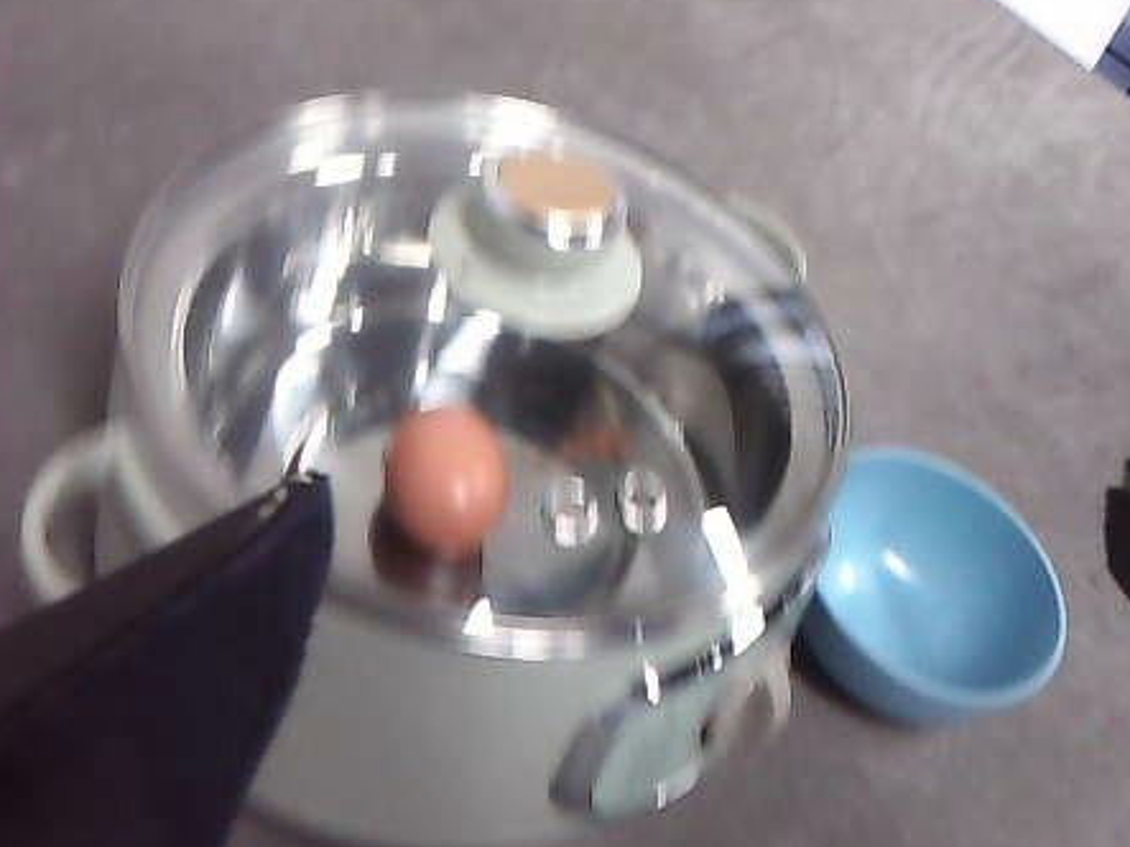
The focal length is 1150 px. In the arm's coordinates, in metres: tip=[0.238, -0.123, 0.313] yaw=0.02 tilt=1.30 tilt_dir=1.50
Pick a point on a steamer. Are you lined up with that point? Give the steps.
Steamer: at (440, 741)
Going straight down, the gripper lands: below the picture
Gap right in the picture: about -0.017 m
Gap up in the picture: about 0.091 m
Picture right, in the arm's axes = (cos(yaw), sin(yaw)) = (cos(0.02), sin(0.02)) = (1.000, 0.020)
Picture up, in the arm's axes = (-sin(yaw), cos(yaw)) = (-0.020, 1.000)
Move = gap right * picture right + gap up * picture up = -0.017 * (1.000, 0.020) + 0.091 * (-0.020, 1.000) = (-0.019, 0.091) m
Goal = tip + move = (0.238, -0.123) + (-0.019, 0.091) = (0.219, -0.032) m
Distance to move = sqrt((-0.019)^2 + 0.091^2) = 0.093 m
Lined up (within 0.02 m)? 0.093 >= 0.02, so no
